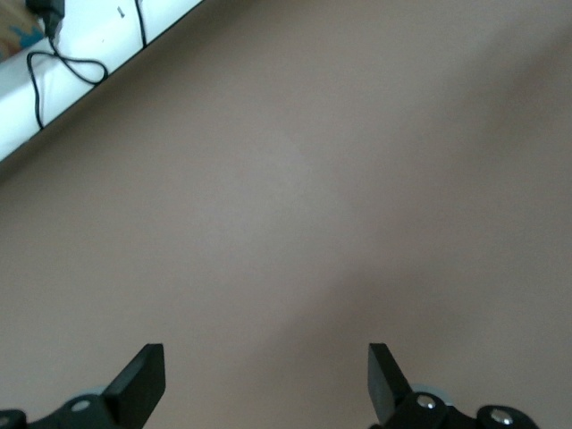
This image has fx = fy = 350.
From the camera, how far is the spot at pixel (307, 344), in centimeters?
approx. 49.2 cm
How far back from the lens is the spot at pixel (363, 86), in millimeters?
approx. 541 mm
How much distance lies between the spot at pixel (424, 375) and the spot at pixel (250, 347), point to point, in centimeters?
approx. 24.5 cm
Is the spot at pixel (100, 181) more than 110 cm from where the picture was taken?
no
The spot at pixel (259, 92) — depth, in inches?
approx. 21.7 in
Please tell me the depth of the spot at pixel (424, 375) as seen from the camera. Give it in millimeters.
approx. 472 mm
